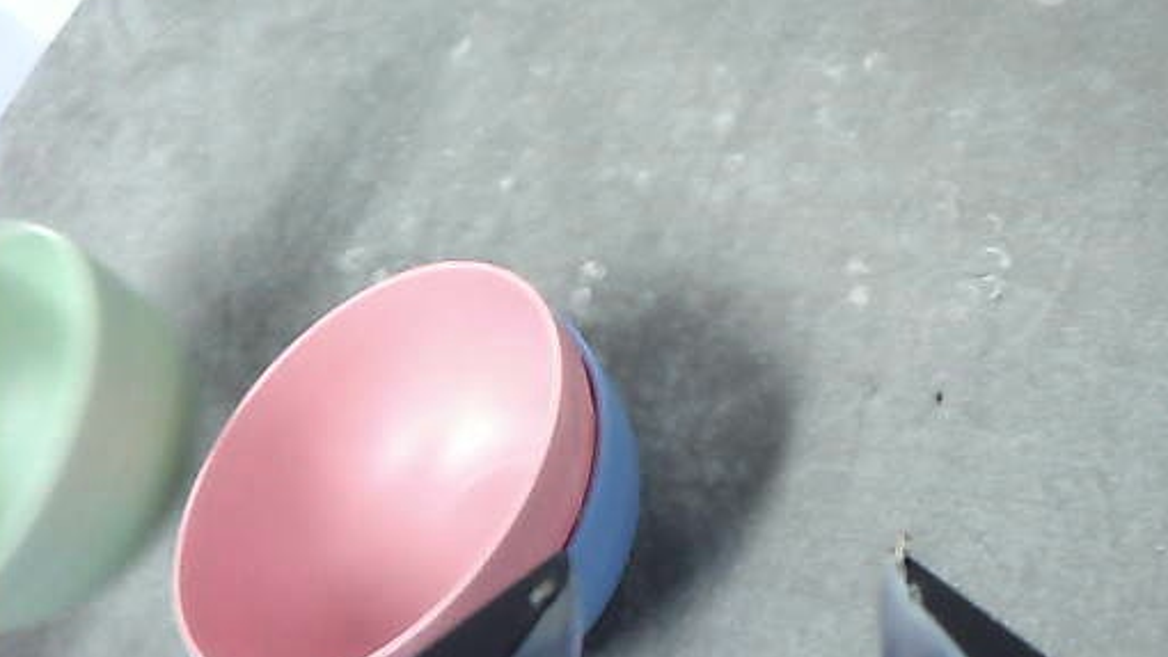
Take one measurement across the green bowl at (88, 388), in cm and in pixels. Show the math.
Actual span ≈ 11.5 cm
Edges: (85, 255), (85, 598)
Apparent span = 598 - 255 = 343 px
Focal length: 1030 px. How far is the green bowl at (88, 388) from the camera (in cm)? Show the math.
Distance = focal length * actual span / apparent span = 1030 * 11.5 / 343 = 34.5 cm
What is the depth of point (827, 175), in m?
0.421
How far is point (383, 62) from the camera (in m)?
0.595
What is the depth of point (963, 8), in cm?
43.5
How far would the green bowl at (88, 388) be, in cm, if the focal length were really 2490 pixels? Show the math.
Distance = focal length * actual span / apparent span = 2490 * 11.5 / 343 = 83.5 cm
